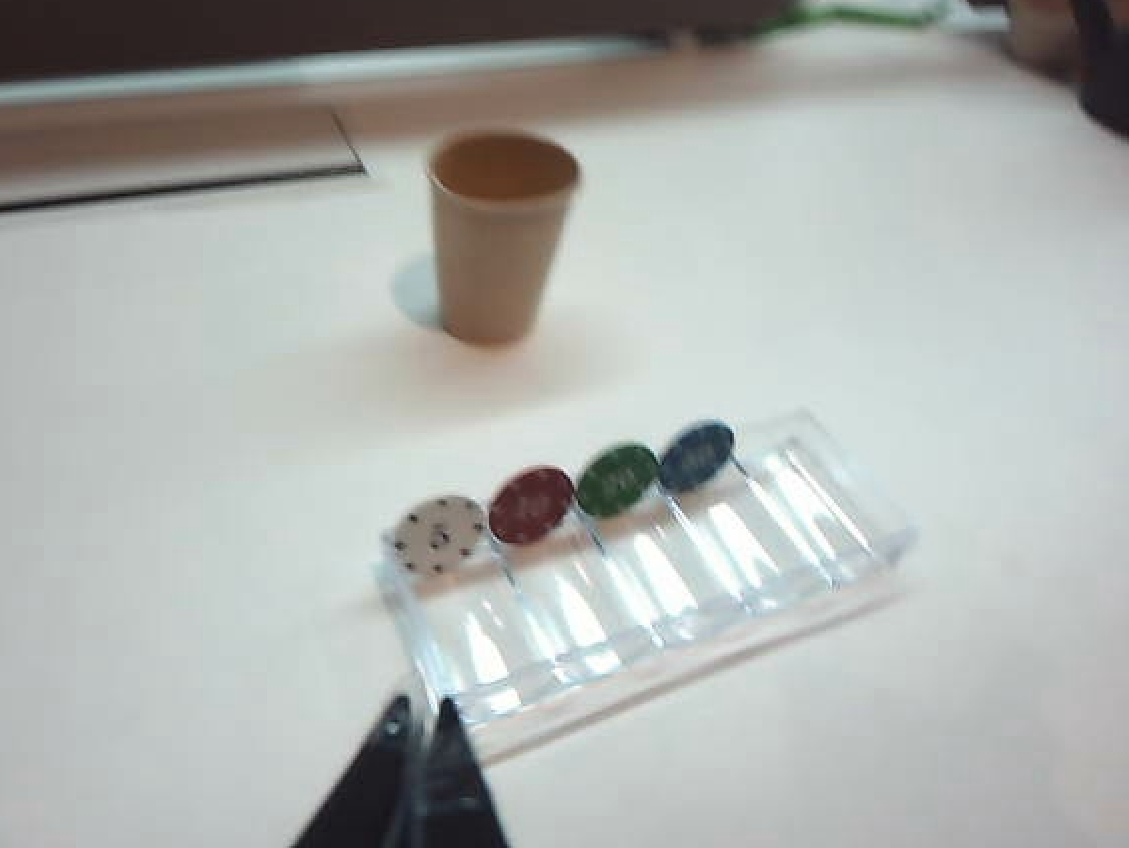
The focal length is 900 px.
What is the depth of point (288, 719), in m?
0.31
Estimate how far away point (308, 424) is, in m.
0.41
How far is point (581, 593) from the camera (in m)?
0.36
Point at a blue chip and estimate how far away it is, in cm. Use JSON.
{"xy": [695, 455], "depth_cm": 39.1}
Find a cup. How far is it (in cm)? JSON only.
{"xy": [501, 236], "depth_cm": 41.1}
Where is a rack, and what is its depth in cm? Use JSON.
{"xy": [651, 579], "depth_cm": 36.7}
